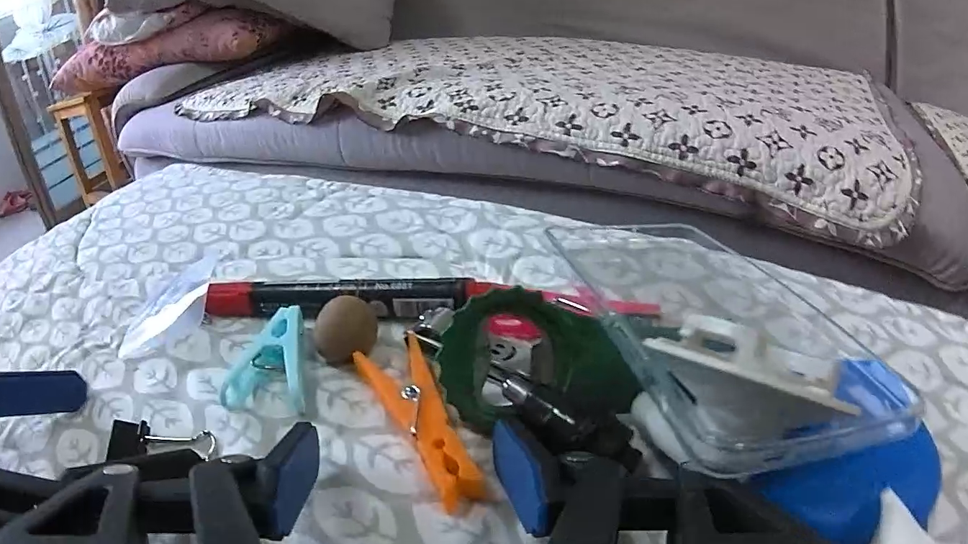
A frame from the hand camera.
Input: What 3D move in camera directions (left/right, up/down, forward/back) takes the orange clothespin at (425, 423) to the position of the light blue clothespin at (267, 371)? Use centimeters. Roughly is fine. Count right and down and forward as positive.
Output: [-6, -1, 4]
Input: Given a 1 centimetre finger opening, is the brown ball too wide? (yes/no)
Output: Yes.
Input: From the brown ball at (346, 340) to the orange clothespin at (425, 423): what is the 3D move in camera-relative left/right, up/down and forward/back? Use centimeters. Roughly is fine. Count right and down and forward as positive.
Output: [3, 2, -3]
